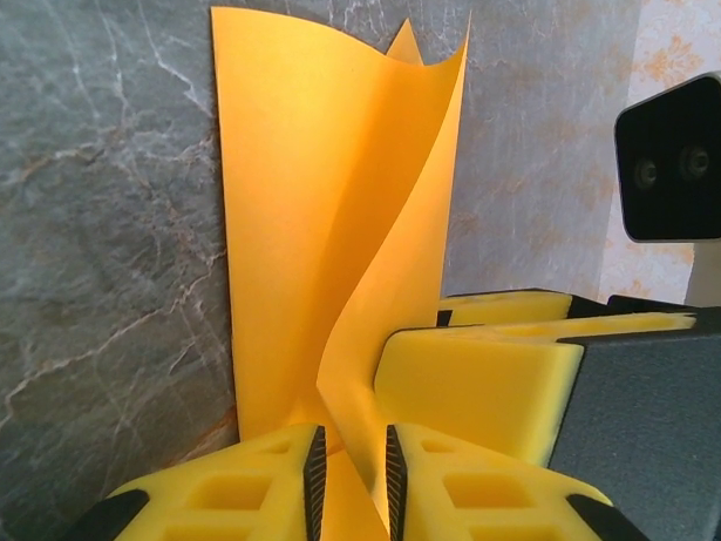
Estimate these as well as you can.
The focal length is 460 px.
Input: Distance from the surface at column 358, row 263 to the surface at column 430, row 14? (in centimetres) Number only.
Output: 7.8
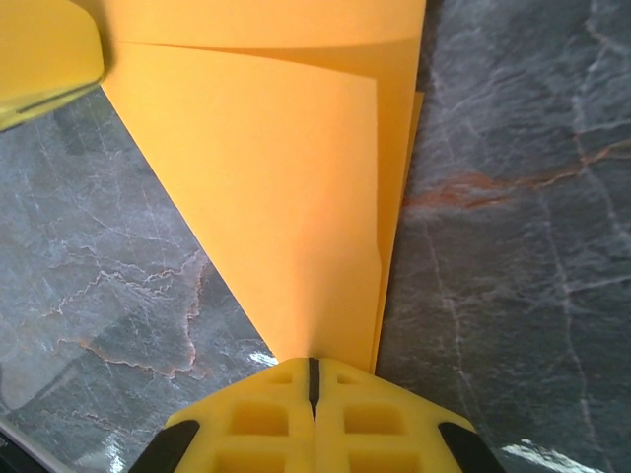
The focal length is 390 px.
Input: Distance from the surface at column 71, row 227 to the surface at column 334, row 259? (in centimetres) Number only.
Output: 10.6
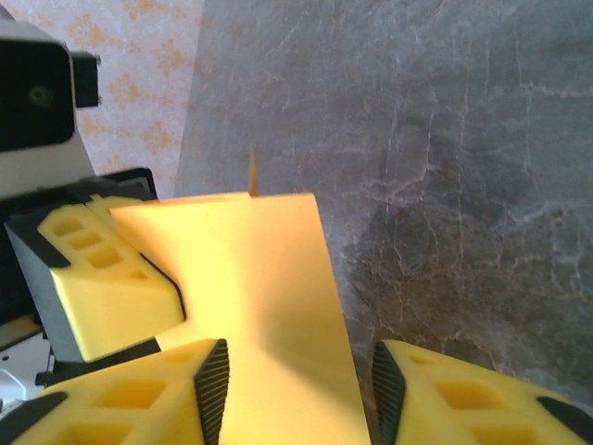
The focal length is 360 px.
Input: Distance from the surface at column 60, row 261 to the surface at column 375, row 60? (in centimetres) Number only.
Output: 15.1
